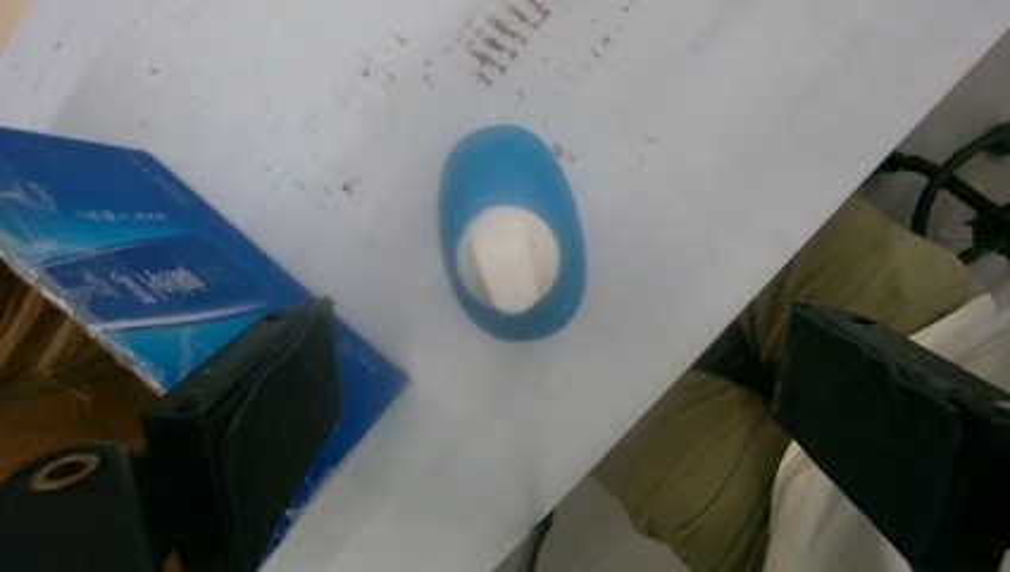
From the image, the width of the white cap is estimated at 3.2 cm.
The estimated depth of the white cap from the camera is 15.6 cm.
